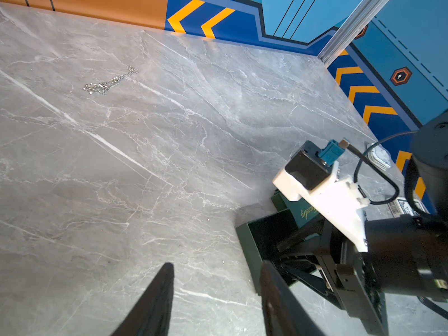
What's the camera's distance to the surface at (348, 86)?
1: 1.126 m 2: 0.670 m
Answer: 2: 0.670 m
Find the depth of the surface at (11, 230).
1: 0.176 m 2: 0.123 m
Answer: 1: 0.176 m
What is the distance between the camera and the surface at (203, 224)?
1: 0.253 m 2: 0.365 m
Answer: 1: 0.253 m
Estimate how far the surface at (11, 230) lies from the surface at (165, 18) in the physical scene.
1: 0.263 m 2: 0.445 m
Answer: 2: 0.445 m
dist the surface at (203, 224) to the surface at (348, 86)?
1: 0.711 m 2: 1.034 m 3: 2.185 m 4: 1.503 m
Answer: 1: 0.711 m
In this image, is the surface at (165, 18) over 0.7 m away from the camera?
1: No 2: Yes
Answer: 1: No
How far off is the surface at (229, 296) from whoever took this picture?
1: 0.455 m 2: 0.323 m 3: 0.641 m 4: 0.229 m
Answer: 4: 0.229 m
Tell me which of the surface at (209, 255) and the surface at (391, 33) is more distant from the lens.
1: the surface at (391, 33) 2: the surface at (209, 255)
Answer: 1: the surface at (391, 33)
